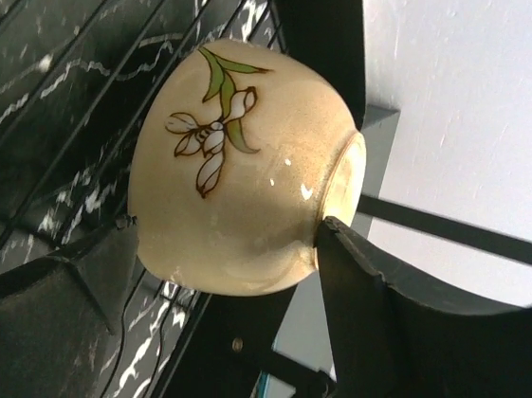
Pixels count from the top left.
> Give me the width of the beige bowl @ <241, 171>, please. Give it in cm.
About 8.8 centimetres across.
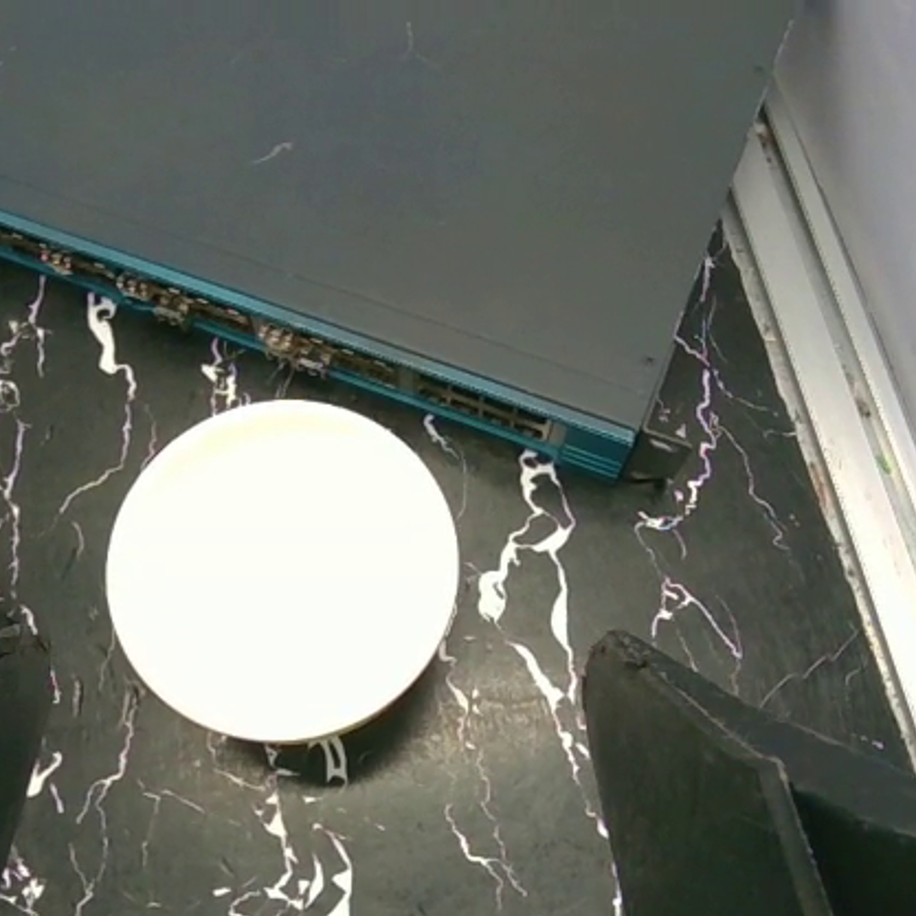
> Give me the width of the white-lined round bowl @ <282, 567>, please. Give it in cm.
About 11.8 centimetres across.
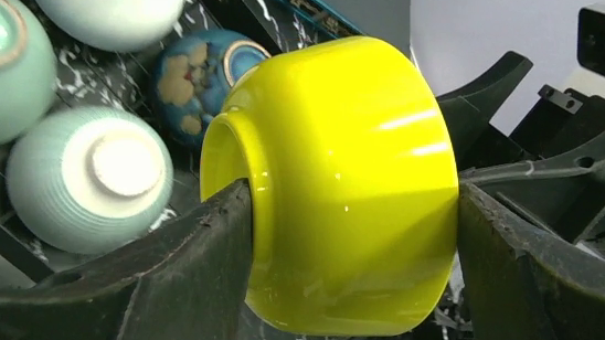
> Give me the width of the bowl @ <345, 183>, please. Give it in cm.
About 6.0 centimetres across.
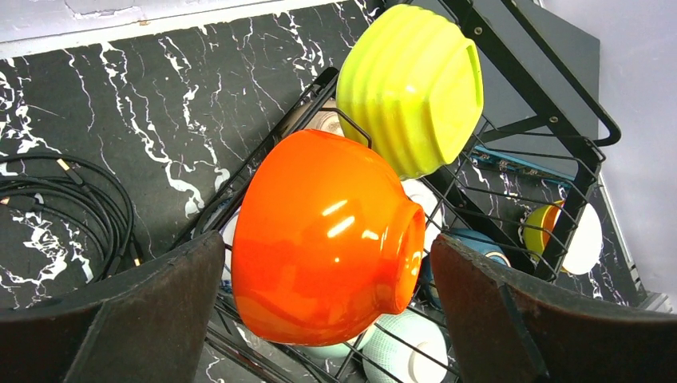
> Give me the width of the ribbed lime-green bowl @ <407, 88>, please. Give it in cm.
About 9.2 centimetres across.
